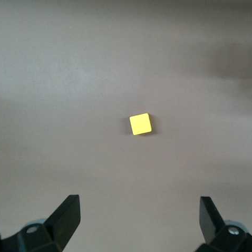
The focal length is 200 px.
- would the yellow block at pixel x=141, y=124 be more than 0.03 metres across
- Yep
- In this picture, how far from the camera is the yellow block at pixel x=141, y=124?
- Approximately 21.2 inches
